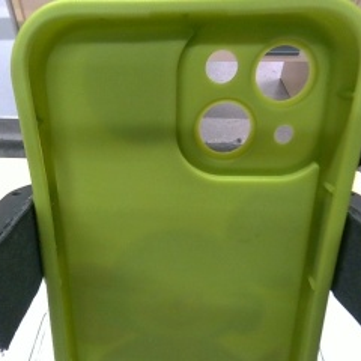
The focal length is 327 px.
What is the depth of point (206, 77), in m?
0.072
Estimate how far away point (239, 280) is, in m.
0.088
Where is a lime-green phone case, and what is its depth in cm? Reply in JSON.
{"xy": [186, 197], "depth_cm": 8.1}
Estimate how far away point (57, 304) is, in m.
0.086
